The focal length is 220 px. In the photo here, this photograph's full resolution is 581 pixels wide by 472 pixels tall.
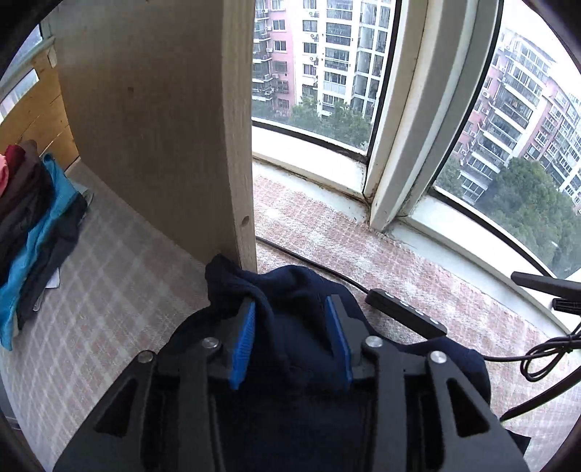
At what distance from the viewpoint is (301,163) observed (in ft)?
0.784

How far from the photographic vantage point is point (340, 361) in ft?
0.242

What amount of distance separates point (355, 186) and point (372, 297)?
0.116 m

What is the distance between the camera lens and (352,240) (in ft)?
0.663

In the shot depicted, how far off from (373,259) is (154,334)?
211mm

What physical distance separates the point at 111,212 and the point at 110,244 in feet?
0.196

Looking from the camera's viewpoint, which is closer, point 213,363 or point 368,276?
point 213,363

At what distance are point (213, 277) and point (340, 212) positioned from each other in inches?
5.36

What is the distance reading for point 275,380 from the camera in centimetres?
13.0

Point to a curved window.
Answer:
[454,126]

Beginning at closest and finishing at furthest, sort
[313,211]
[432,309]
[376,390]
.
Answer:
1. [376,390]
2. [432,309]
3. [313,211]

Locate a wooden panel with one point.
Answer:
(163,126)

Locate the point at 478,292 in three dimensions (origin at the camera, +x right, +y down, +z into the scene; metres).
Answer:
(0.194, 0.050, 0.165)

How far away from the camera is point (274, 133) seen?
260 mm

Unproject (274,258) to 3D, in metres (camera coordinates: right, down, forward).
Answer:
(-0.014, 0.013, 0.197)

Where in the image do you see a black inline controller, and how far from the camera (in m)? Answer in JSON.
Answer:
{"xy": [404, 312], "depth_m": 0.146}

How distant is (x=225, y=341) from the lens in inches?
3.01

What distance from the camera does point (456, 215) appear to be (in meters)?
0.194

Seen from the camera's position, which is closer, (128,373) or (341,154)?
(128,373)

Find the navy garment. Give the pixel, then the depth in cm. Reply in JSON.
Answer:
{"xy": [276, 290], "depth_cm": 14.7}

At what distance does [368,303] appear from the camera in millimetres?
163
